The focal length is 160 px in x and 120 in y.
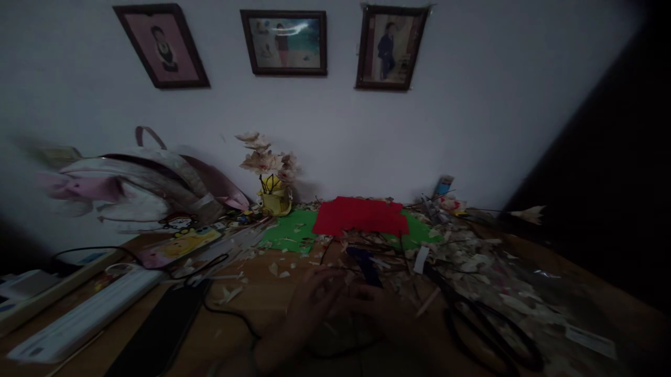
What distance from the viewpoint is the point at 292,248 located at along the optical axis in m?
0.44

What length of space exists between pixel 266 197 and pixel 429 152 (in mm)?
628

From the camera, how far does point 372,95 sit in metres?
0.51

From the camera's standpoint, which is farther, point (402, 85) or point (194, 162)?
point (194, 162)

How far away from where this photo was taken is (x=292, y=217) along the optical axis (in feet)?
1.91

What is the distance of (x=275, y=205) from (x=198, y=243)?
0.774ft

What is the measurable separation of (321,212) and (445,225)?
0.43 meters

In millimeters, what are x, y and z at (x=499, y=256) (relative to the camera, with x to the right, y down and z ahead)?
(424, 239, 424)

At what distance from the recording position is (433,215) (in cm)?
58.1

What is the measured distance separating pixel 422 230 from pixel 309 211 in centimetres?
38.6

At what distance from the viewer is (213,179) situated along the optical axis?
0.64 m

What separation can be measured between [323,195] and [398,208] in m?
0.30

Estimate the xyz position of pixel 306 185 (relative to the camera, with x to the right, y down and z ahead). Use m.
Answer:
(-0.116, -0.005, 0.668)

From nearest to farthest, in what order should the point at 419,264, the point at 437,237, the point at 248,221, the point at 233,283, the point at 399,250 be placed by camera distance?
the point at 233,283, the point at 419,264, the point at 399,250, the point at 437,237, the point at 248,221

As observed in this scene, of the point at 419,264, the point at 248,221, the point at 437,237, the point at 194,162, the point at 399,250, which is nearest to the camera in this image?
the point at 419,264

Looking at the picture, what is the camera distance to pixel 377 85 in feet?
1.55

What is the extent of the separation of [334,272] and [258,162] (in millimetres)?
315

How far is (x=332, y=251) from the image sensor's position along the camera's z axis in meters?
0.44

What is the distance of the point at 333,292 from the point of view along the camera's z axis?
0.24 metres

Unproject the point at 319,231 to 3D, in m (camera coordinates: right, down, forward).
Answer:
(-0.048, 0.185, 0.507)

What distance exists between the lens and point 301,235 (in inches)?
19.39

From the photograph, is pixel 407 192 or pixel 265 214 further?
pixel 407 192

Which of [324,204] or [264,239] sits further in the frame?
[324,204]
